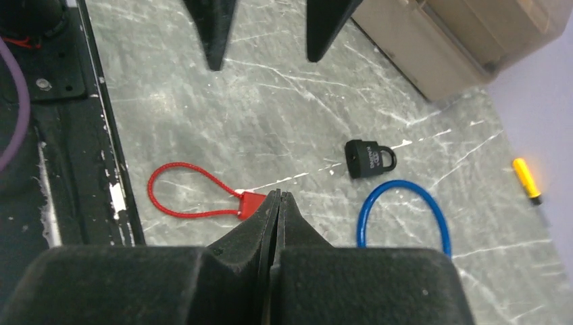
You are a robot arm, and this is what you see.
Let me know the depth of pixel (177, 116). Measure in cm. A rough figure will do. Close to 36cm.
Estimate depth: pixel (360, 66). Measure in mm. It's 506mm away.
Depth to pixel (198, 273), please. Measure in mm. Close to 33mm.
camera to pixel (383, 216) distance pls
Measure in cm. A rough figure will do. Pixel (383, 216) sits about 45cm away.
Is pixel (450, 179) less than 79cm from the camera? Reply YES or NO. YES
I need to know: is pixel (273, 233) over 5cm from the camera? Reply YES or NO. YES
